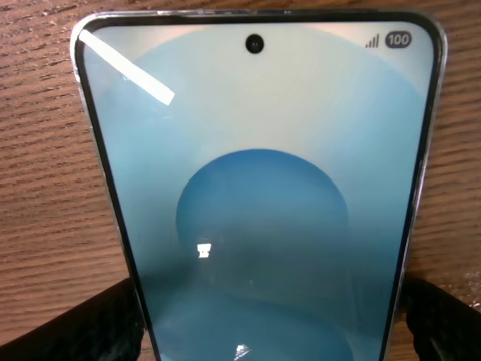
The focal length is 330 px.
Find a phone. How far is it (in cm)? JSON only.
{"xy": [260, 108], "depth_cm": 6.9}
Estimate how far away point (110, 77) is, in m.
0.07
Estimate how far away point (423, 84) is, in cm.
6.8
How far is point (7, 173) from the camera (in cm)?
8.2
